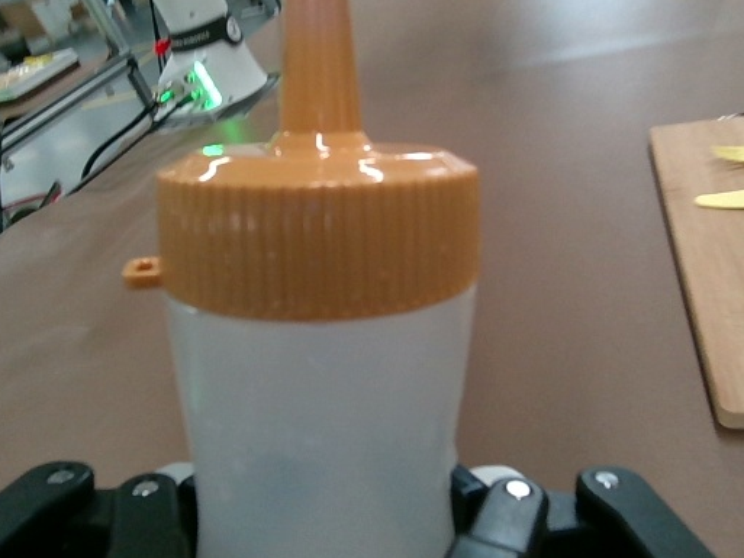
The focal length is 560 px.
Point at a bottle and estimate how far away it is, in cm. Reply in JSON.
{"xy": [319, 361], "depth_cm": 7.3}
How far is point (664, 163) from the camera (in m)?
0.500
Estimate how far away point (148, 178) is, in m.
0.854
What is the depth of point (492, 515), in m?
0.104
